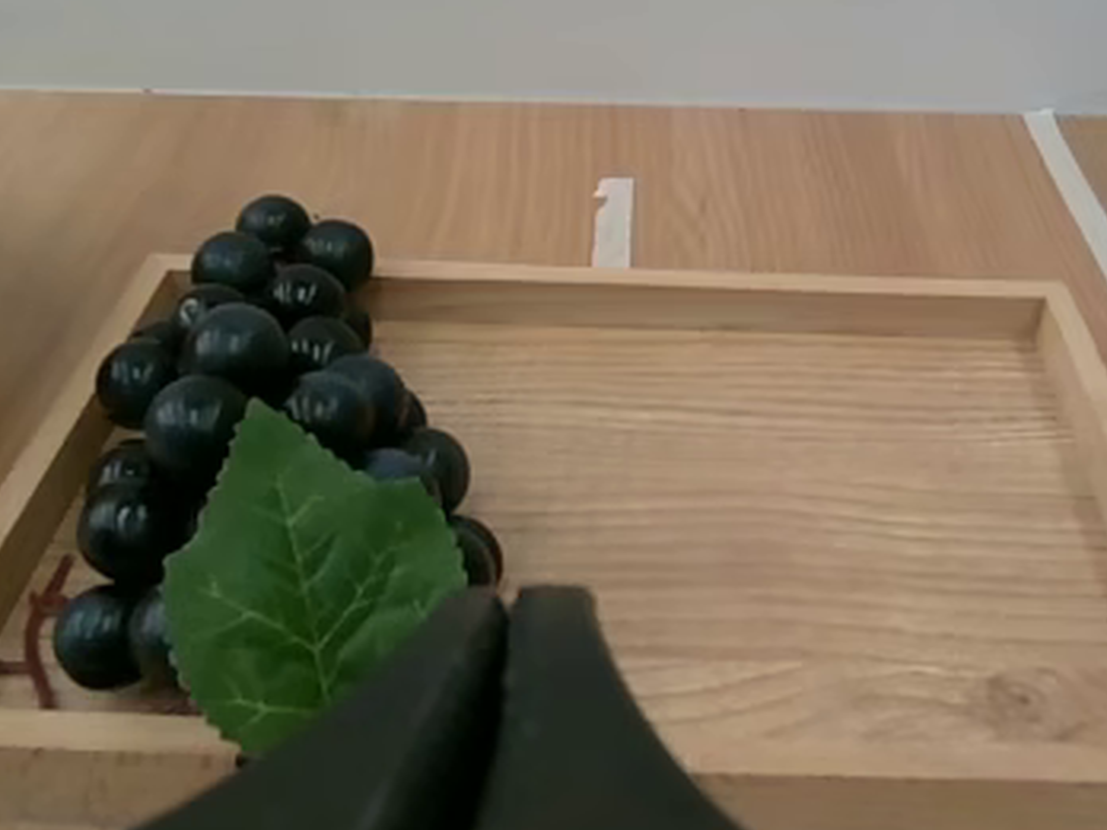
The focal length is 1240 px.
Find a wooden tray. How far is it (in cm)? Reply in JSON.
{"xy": [857, 507], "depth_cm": 29.7}
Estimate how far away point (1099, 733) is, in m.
0.25
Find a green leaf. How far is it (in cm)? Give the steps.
Pixel: (313, 564)
Endpoints: (229, 739), (366, 477)
Size in pixels = √((366 − 229)² + (739 − 477)²) = 296 px
Real size ≈ 5.0 cm
Depth = focal length × real size ÷ size in pixels = 1240 × 5.0 ÷ 296 = 20.9 cm
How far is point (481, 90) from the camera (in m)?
0.49
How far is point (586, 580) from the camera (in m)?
0.28
